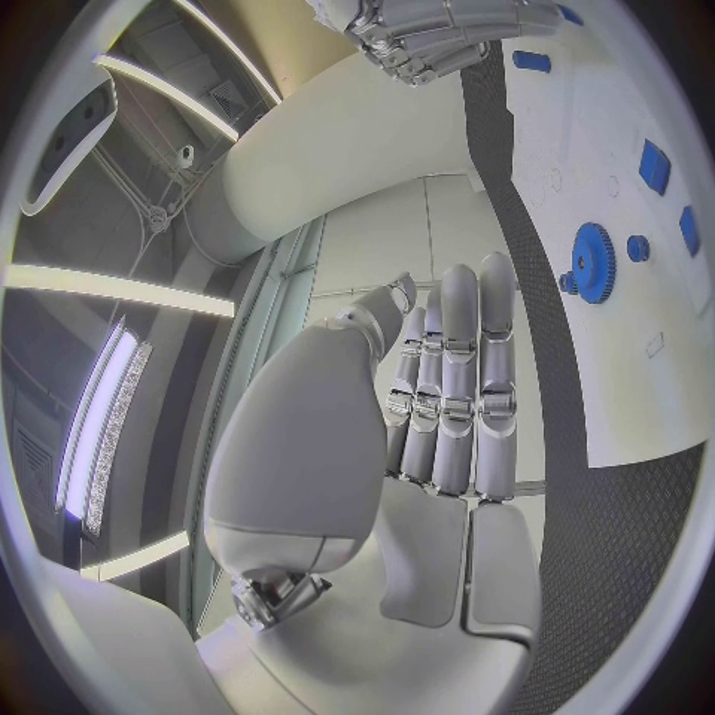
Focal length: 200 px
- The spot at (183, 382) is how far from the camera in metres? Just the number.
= 1.40
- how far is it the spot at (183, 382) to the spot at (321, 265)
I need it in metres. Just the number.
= 1.47
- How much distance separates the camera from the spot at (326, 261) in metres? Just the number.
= 1.41
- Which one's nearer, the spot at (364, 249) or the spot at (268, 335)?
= spot at (364, 249)
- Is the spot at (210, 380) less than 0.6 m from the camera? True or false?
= false
